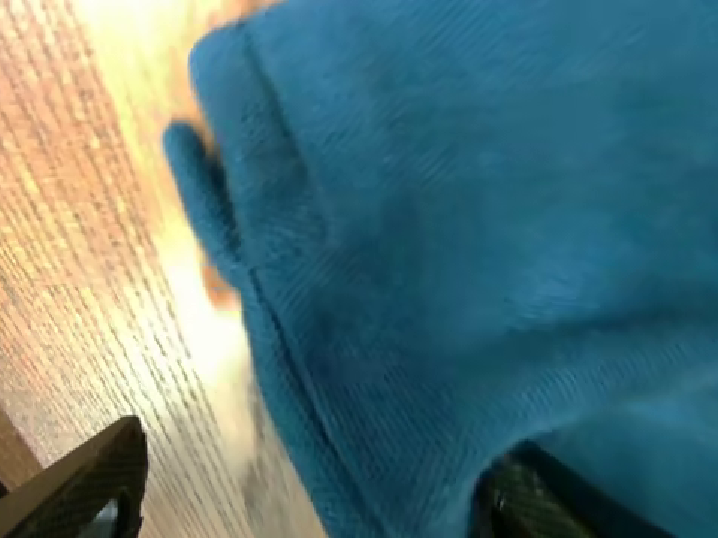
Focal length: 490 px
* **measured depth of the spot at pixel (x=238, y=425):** 12.4 cm.
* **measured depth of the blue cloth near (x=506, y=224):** 8.2 cm.
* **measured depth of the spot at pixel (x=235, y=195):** 7.9 cm.
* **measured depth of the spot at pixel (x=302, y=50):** 7.1 cm.
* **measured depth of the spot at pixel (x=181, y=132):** 8.1 cm.
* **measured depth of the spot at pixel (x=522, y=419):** 8.3 cm.
